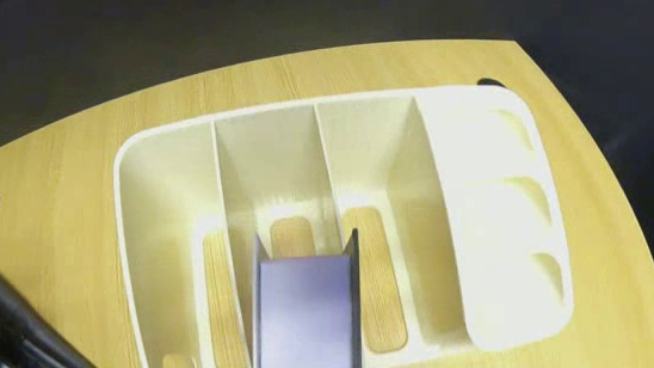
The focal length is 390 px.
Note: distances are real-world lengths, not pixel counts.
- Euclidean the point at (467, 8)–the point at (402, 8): 9.8 centimetres
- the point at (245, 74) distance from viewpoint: 57.2 centimetres
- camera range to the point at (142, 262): 28.6 centimetres
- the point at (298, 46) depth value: 54.6 centimetres
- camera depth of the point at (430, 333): 36.3 centimetres
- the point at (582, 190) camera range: 46.5 centimetres
